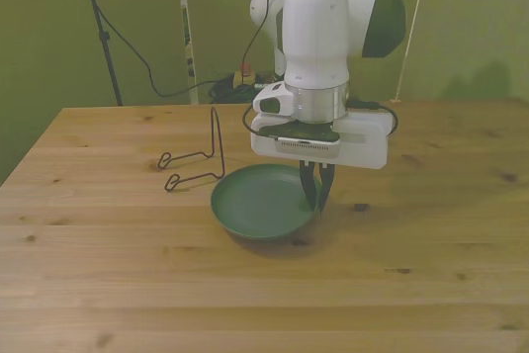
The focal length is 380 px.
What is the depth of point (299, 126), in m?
0.536
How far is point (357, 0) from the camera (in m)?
0.523
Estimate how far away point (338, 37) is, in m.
0.459
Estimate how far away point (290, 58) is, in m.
0.487
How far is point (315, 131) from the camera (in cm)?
54.1
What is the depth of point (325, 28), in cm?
45.0
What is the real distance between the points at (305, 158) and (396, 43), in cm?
20.5
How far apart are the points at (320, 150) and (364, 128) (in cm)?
7.2
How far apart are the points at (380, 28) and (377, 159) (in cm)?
17.7
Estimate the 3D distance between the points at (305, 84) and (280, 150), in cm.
12.8
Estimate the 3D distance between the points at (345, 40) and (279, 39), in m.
0.100
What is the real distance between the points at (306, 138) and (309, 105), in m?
0.071
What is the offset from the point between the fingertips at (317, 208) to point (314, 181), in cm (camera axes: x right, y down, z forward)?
-0.9, -4.6, -2.1
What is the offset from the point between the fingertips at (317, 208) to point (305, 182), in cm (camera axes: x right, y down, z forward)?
-2.5, -4.5, -2.6
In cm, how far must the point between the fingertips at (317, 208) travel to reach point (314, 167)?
7.6
